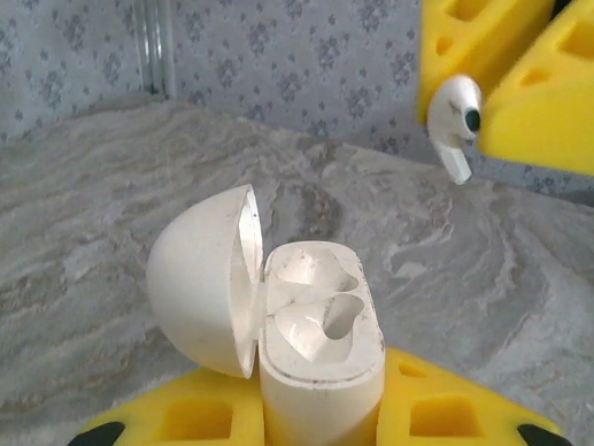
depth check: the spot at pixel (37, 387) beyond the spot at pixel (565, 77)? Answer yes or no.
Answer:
Yes.
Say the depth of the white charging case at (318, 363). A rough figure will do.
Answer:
Depth: 6cm.
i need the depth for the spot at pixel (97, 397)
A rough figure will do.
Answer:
It's about 29cm away.
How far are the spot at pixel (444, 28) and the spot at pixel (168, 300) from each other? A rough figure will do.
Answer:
It's about 8cm.
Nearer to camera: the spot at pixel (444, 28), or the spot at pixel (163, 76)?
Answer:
It looks like the spot at pixel (444, 28) is nearer.
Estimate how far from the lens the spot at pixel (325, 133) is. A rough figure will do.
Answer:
Depth: 73cm.
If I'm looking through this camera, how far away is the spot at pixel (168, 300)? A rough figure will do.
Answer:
7cm.
